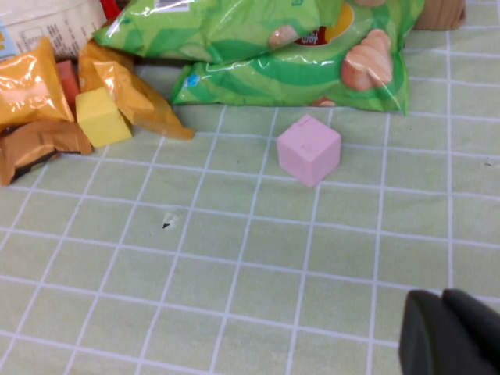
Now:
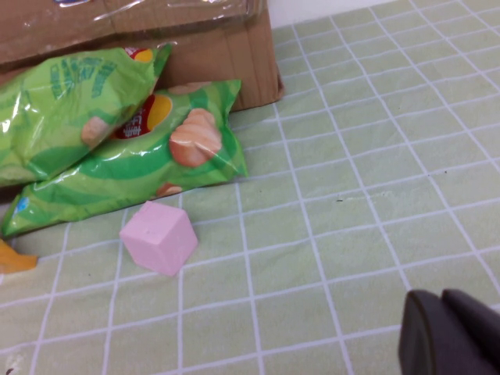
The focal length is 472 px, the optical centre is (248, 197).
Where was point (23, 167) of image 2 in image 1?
[205, 49]
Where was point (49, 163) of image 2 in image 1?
[227, 51]
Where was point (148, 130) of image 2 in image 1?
[324, 41]
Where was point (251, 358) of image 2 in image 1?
[367, 284]
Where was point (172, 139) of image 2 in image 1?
[346, 58]
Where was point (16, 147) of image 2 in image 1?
[203, 28]
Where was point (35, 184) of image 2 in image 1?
[207, 65]
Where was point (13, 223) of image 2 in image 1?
[182, 95]
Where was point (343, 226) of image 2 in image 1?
[484, 192]
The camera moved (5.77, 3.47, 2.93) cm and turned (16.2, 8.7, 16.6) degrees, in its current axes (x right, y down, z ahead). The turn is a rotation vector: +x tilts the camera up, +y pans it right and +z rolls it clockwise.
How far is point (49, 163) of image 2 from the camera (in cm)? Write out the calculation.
Same point in image 1: (227, 51)
Lens distortion: small
Without the rotation = (227, 51) rotated by (-16.2, -8.7, -16.6) degrees = (136, 208)
Shift in x = 136 − 49 = 87 px
Pixels from centre = 136 − 248 = -112 px
Depth = (focal length × move right − pixels from centre × move ahead) ÷ shift = (472 × 5.77 − (-112) × 2.93) ÷ 87 = (2723.44 − (-328.16)) ÷ 87 = 3051.6 ÷ 87 = 35.1 cm
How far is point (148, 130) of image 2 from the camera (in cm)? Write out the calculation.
Same point in image 1: (324, 41)
Lens distortion: small
Without the rotation = (324, 41) rotated by (-16.2, -8.7, -16.6) degrees = (224, 175)
Shift in x = 224 − 148 = 76 px
Pixels from centre = 224 − 248 = -24 px
Depth = (focal length × move right − pixels from centre × move ahead) ÷ shift = (472 × 5.77 − (-24) × 2.93) ÷ 76 = (2723.44 − (-70.32)) ÷ 76 = 2793.76 ÷ 76 = 36.8 cm
